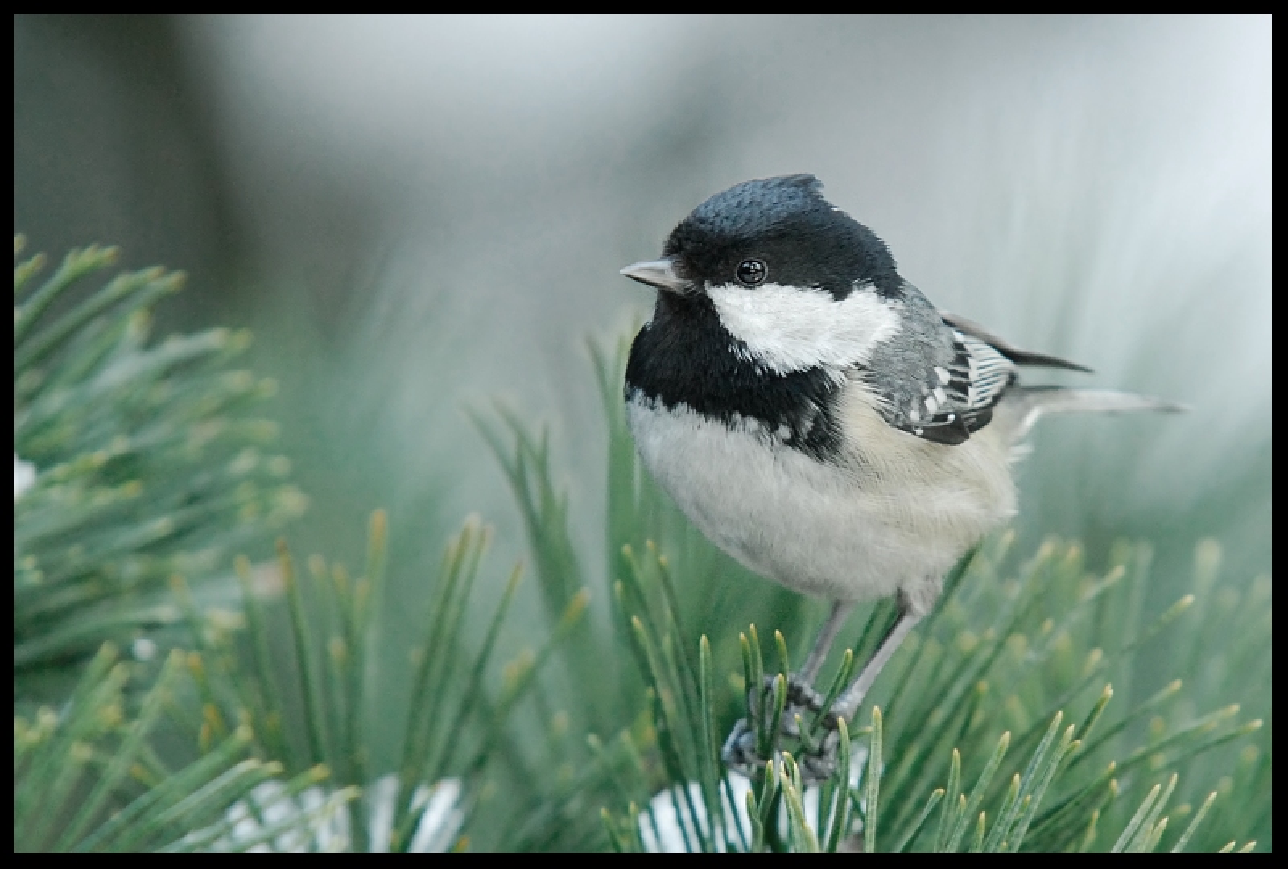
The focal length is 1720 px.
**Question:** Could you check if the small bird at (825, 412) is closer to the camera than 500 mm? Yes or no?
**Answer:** yes

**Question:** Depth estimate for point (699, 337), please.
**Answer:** The depth is 18.7 cm.

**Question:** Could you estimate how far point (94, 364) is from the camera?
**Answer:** About 18.9 cm.

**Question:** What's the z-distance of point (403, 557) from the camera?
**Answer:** Its depth is about 20.7 cm.

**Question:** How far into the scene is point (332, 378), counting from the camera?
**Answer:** About 22.5 cm.

